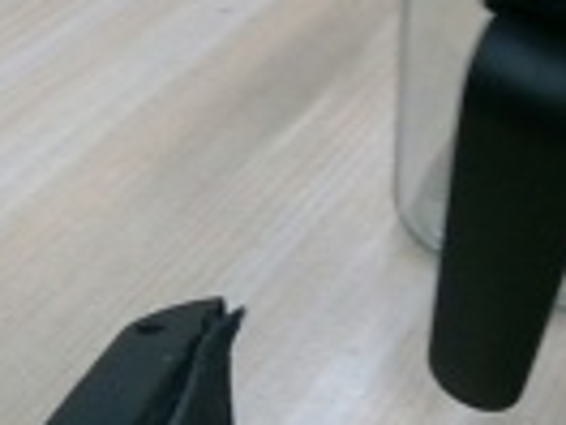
Looking at the point at [113, 178] and the point at [306, 409], the one further back is the point at [113, 178].
In this photo, of the point at [92, 92] and the point at [280, 371], the one closer to the camera is the point at [280, 371].
From the lens, the point at [495, 259] is about 0.117 m away.
